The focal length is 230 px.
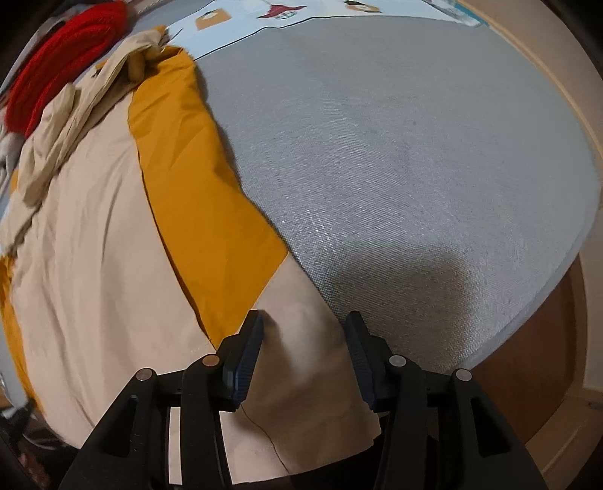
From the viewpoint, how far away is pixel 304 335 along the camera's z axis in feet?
0.373

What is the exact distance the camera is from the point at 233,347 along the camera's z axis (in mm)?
83

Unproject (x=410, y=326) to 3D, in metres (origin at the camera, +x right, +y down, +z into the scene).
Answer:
(0.062, 0.041, 0.120)

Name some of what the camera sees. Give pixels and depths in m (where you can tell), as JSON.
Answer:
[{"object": "beige hem", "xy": [301, 358], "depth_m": 0.110}, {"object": "patterned light sheet", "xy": [287, 18]}]

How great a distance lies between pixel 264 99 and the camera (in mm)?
163

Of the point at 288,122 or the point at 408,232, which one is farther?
the point at 288,122

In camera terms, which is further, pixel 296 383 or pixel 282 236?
pixel 282 236

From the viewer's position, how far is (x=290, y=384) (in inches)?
4.19

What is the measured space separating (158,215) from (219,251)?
2.32 inches

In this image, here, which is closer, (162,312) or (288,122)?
(162,312)

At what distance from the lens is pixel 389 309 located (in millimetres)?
123

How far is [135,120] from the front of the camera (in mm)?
163

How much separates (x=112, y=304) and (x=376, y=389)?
18.5 centimetres

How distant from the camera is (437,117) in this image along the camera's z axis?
0.480ft

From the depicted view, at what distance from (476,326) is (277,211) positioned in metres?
0.150

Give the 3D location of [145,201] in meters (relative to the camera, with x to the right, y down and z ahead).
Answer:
(-0.118, -0.040, 0.142)

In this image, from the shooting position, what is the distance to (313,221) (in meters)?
0.139

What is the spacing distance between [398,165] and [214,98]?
17.3cm
